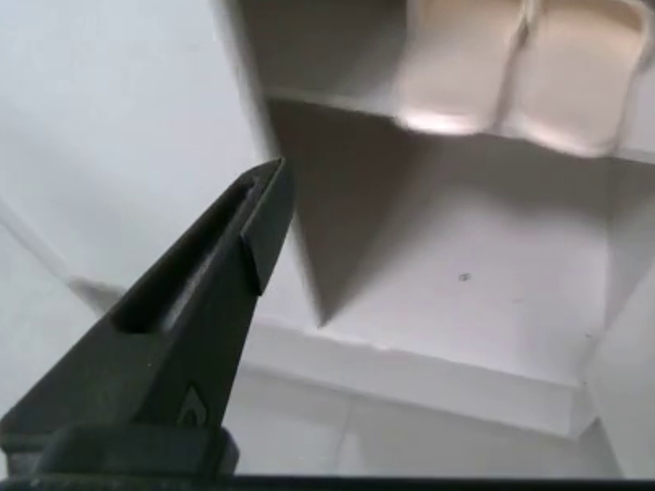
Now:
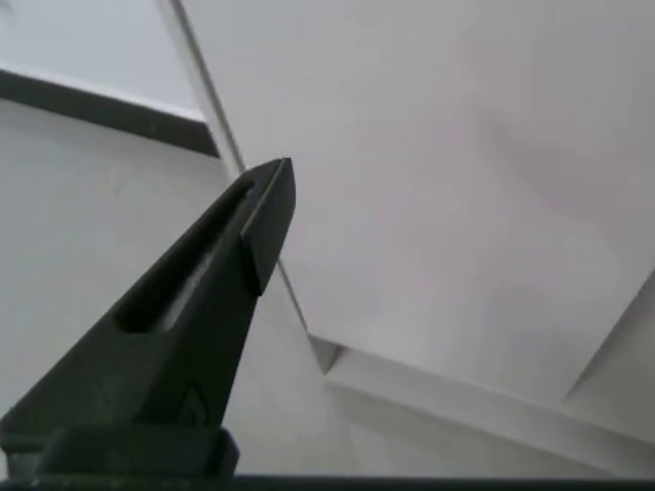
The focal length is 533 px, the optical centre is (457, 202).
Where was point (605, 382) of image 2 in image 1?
[381, 301]
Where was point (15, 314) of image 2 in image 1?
out of view
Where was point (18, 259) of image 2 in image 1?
out of view
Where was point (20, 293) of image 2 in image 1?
out of view
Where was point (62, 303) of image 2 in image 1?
out of view
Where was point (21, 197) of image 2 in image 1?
out of view
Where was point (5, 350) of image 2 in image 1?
out of view
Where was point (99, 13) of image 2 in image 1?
out of view
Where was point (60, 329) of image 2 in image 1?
out of view
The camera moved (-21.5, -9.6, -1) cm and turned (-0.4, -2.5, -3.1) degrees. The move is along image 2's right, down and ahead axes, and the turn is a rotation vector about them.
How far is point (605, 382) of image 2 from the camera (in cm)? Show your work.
Same point in image 1: (381, 301)
Lens distortion: small
Corrected for the turn = (381, 301) rotated by (0.4, 2.5, 3.1) degrees = (400, 293)
Disparity in x = 400 − 605 = -205 px
Pixels from centre = 400 − 457 = -57 px
Depth = (focal length × move right − pixels from centre × move ahead) / disparity = (533 × (-21.5) − (-57) × (-1)) / (-205) = (-11459.5 − 57) / (-205) = -11516.5 / (-205) = 56.2 cm
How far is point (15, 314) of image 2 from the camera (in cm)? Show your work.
Same point in image 1: out of view, so can't triangulate
Estimated depth ≈ 75.5 cm
